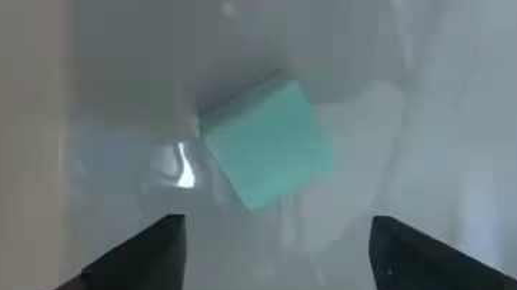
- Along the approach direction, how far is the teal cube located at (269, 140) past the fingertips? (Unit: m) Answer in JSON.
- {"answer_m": 0.025}
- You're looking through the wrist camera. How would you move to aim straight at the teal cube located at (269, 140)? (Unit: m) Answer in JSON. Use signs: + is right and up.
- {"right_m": -0.003, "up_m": 0.016}
